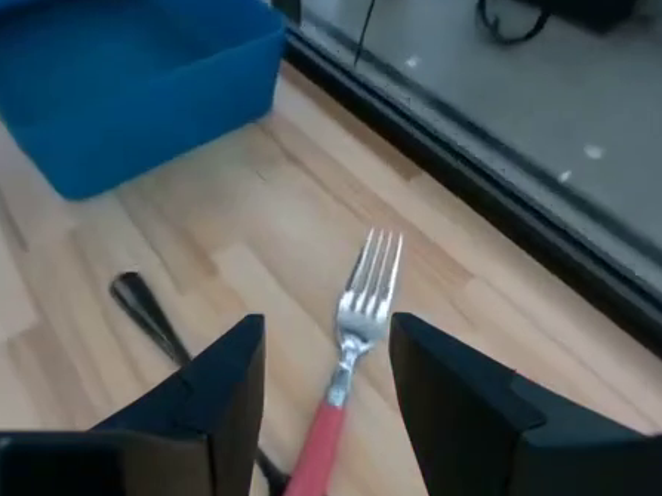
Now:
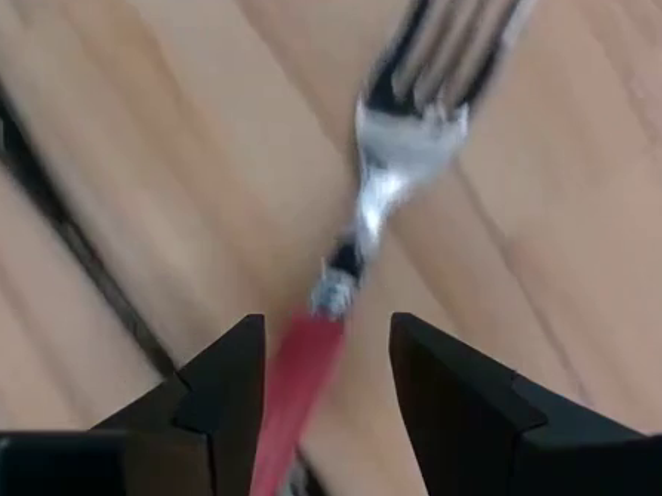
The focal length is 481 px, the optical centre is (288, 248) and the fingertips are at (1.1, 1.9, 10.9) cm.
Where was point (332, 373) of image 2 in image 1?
[342, 441]
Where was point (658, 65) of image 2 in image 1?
[462, 294]
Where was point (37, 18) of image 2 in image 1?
[187, 292]
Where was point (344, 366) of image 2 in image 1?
[348, 440]
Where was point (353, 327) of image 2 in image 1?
[348, 418]
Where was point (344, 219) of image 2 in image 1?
[335, 367]
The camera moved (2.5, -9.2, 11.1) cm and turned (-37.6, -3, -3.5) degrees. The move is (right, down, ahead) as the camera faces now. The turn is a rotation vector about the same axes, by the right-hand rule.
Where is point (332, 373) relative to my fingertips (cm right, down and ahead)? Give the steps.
In image 1: (342, 441)
Lens distortion: small
Without the rotation = (342, 441) rotated by (37.6, 3, 3.5) degrees = (364, 116)
Shift in y = 116 − 373 = -257 px
Pixels from centre = 116 − 248 = -132 px
Depth = (focal length × move down − pixels from centre × move ahead) ÷ shift = (481 × (-9.2) − (-132) × 11.1) ÷ (-257) = (-4425.2 − (-1465.2)) ÷ (-257) = -2960 ÷ (-257) = 11.5 cm
Right of the camera = (x − centre x) × depth ÷ focal length = (332 − 288) × 11.5 ÷ 481 = 1.1 cm
Down from the camera = (y − centre y) × depth ÷ focal length = (373 − 248) × 11.5 ÷ 481 = 3.0 cm
From the fingertips = (right, down, depth) − fingertips = (1.1, 3.0, 11.5) − (1.1, 1.9, 10.9) = (0.0, 1.1, 0.6) cm
Would closing now pinch that exact spot? maybe
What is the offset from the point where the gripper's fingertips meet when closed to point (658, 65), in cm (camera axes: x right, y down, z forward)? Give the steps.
In image 1: (462, 294)
Lens distortion: small
Without the rotation = (462, 294) rotated by (37.6, 3, 3.5) degrees = (532, -42)
Shift in x = 532 − 658 = -126 px
Pixels from centre = 532 − 288 = 244 px
Depth = (focal length × move right − pixels from centre × move ahead) ÷ shift = (481 × 2.5 − 244 × 11.1) ÷ (-126) = (1202.5 − 2708.4) ÷ (-126) = -1505.9 ÷ (-126) = 12.0 cm
Right of the camera ≈ 9.4 cm
Down from the camera ≈ -4.6 cm
From the fingertips = (right, down, depth) − fingertips = (9.4, -4.6, 12.0) − (1.1, 1.9, 10.9) = (8.3, -6.5, 1.1) cm
Would closing now pinch that exact spot? no
